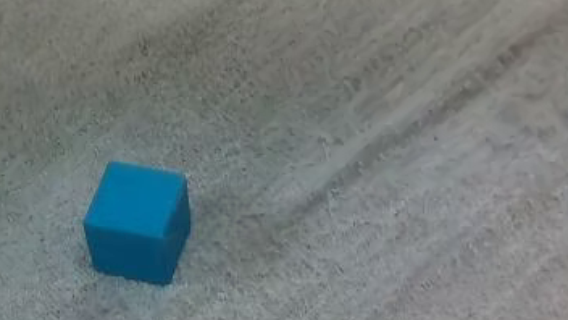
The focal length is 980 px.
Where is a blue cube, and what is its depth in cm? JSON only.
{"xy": [137, 220], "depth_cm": 44.5}
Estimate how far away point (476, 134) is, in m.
0.515
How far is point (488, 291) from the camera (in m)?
0.461
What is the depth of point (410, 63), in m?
0.548
